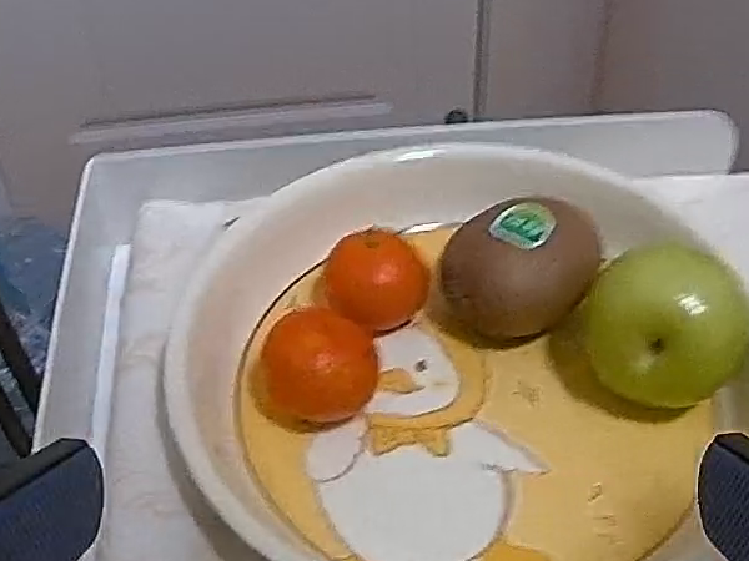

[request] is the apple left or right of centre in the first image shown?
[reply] right
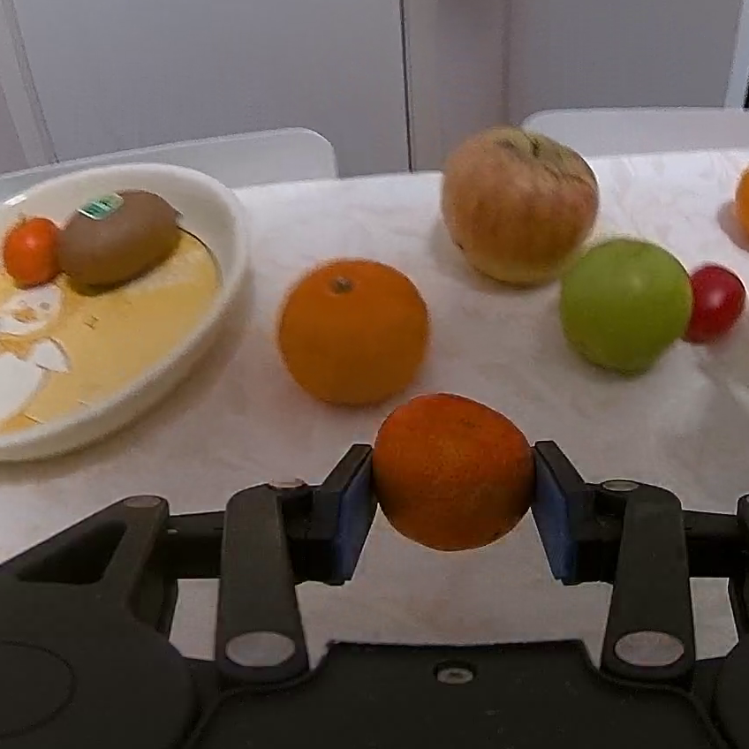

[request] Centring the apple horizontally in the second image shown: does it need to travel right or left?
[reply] left
